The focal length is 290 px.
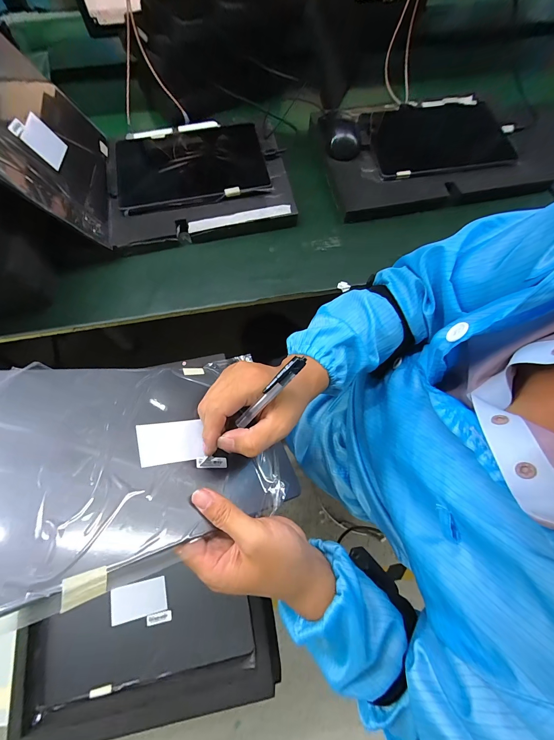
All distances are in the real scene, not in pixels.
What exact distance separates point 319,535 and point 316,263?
84.2cm

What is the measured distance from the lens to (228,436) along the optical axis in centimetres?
25.4

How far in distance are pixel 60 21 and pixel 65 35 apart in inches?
1.00

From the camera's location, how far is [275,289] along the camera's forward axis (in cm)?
46.7

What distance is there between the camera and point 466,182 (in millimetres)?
504

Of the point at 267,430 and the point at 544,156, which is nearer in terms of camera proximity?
the point at 267,430

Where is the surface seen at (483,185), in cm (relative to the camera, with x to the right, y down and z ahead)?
(35.2, -31.4, 50.1)

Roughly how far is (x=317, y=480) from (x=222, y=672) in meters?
0.292

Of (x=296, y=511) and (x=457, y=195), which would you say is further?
(x=296, y=511)

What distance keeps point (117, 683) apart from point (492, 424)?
494 millimetres

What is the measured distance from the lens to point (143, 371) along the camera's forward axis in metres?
0.302

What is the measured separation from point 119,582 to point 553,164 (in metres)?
0.832

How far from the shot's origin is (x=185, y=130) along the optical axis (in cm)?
55.0

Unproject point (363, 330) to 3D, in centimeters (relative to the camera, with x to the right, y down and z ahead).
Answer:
(10.5, -4.8, 35.5)

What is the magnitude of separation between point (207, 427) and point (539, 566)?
0.233 m

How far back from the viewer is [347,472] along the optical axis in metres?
0.488

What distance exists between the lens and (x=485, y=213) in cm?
53.9

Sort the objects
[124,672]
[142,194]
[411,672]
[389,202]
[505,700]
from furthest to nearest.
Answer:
[142,194] > [389,202] > [124,672] > [411,672] > [505,700]

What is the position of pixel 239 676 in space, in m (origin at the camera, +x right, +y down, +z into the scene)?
(-0.043, 0.350, 0.336)

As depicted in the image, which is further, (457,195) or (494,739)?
(457,195)

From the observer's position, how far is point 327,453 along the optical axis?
50.3 cm

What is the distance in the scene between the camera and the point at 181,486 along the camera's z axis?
25.8 cm

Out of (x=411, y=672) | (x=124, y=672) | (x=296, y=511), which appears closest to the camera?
(x=411, y=672)
